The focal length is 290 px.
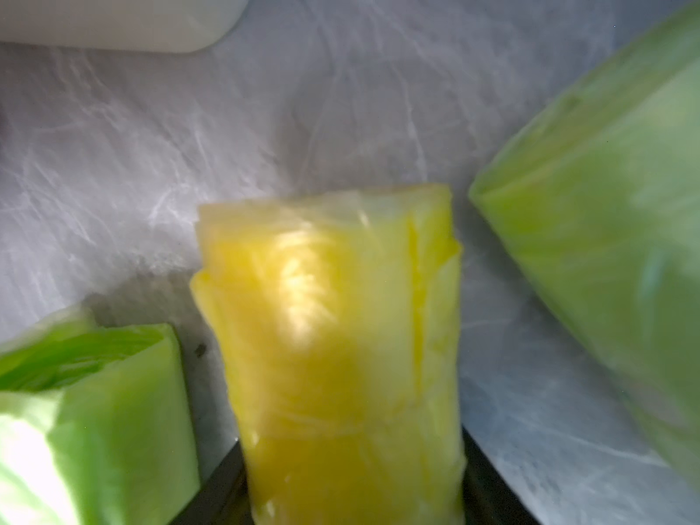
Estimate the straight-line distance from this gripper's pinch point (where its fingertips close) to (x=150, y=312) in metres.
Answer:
0.079

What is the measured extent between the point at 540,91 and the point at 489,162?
0.020 meters

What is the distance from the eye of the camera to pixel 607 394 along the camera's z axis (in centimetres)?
8.8

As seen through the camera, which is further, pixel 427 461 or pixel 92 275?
pixel 92 275

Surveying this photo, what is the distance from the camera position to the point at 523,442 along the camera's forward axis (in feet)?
0.310

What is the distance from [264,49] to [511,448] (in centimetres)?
13.6

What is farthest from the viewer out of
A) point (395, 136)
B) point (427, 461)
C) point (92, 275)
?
point (92, 275)

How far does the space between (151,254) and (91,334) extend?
0.031 meters

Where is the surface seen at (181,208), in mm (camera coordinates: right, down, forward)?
(-53, -16, 94)

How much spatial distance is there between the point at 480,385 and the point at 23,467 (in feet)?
0.374

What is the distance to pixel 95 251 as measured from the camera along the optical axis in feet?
0.332

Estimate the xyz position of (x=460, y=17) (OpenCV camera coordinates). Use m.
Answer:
(0.028, -0.058, 0.073)

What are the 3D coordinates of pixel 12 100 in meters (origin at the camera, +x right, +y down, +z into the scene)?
(-0.107, -0.048, 0.094)

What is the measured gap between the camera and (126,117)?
0.090 meters

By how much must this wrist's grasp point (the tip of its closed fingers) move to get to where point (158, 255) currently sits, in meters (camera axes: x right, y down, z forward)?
(-0.065, -0.051, 0.002)

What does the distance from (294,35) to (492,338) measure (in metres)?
0.098

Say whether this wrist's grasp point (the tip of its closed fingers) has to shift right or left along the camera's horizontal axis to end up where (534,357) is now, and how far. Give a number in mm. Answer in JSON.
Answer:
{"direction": "right", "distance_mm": 53}

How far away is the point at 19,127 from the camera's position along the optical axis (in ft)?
0.313

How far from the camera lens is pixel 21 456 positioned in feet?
0.210

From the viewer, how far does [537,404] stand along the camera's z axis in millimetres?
91

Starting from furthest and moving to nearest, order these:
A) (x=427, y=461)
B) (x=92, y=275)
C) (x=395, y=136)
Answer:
(x=92, y=275) > (x=395, y=136) > (x=427, y=461)

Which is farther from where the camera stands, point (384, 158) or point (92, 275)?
point (92, 275)

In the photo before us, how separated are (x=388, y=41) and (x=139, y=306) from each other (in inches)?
4.36

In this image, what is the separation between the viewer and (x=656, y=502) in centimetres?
9.3

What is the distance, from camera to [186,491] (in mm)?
92

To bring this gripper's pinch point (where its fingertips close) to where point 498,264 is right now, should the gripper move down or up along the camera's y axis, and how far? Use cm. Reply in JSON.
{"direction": "up", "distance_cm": 4.8}

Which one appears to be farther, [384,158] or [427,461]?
[384,158]
